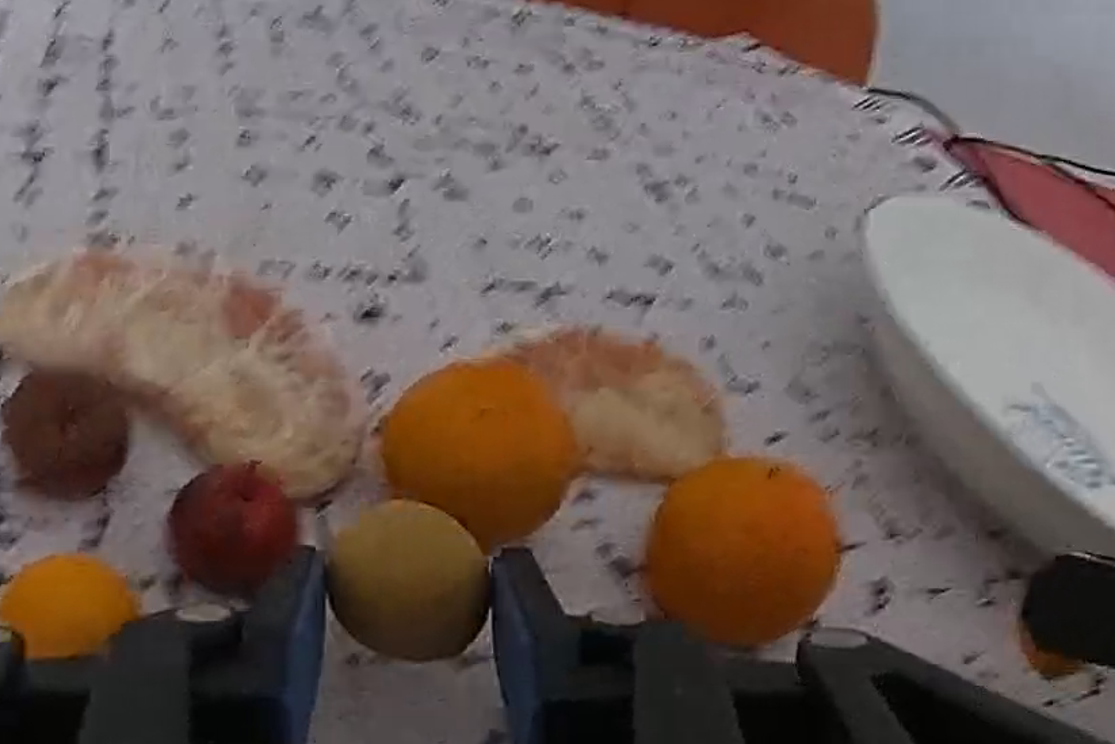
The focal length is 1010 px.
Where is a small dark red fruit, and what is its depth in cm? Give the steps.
Position in the image: (232, 526)
Opposite edges: (184, 573), (276, 481)
Apparent size = sqrt((276 - 184)^2 + (573 - 481)^2) = 130 px
Physical size: about 2.4 cm
Distance = focal length * physical size / apparent size = 1010 * 2.4 / 130 = 18.6 cm
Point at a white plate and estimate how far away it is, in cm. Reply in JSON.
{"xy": [1052, 390], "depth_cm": 32.8}
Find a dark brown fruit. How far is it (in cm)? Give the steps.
Position in the image: (67, 428)
Opposite edges: (65, 373), (65, 498)
Apparent size = 498 - 373 = 125 px
Physical size: about 2.4 cm
Distance = focal length * physical size / apparent size = 1010 * 2.4 / 125 = 19.4 cm
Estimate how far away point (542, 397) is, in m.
0.202
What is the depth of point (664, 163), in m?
0.388
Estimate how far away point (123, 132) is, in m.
0.299
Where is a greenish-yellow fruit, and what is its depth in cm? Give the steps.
Position in the image: (405, 568)
Opposite edges: (407, 500), (407, 660)
Apparent size = 660 - 500 = 160 px
Physical size: about 2.3 cm
Distance = focal length * physical size / apparent size = 1010 * 2.3 / 160 = 14.5 cm
